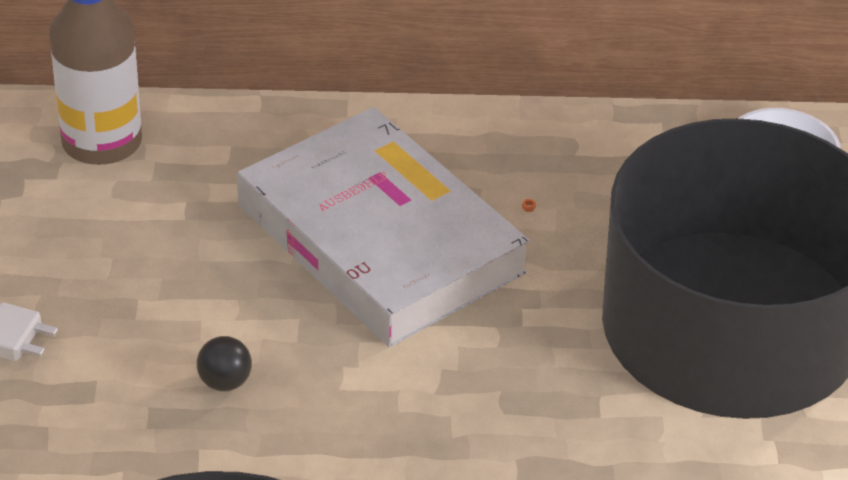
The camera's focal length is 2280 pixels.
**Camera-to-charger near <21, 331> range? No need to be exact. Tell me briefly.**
Close to 1.7 m.

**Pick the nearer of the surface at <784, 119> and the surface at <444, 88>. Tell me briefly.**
I'd say the surface at <784, 119>.

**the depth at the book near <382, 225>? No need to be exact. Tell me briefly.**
I'd say 1.7 m.

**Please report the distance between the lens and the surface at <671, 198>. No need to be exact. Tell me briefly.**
Estimated at 1.7 m.

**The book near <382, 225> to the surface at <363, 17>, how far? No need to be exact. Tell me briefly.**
It's about 0.5 m.

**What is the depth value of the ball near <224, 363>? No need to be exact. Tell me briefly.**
It's 1.6 m away.

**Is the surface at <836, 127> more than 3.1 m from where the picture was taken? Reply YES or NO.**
NO

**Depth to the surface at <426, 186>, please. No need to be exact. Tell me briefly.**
The surface at <426, 186> sits about 1.8 m away.

